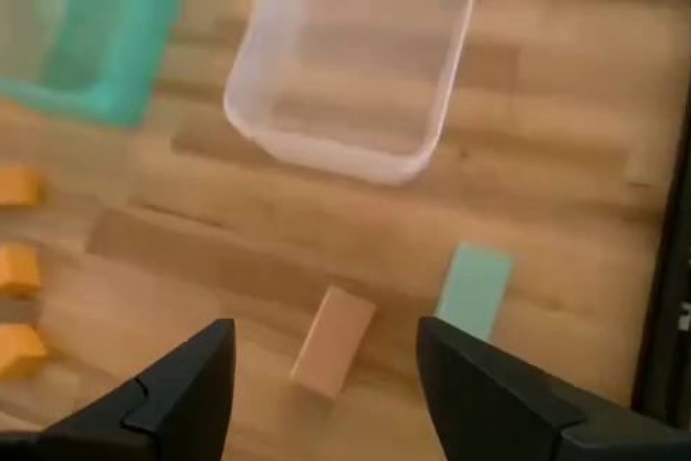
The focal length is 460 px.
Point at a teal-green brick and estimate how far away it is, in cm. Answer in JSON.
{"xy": [474, 289], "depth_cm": 26.4}
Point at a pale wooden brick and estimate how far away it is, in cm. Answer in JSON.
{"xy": [331, 342], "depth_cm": 28.4}
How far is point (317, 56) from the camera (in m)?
0.340
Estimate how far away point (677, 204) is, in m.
0.268
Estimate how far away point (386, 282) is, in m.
0.306
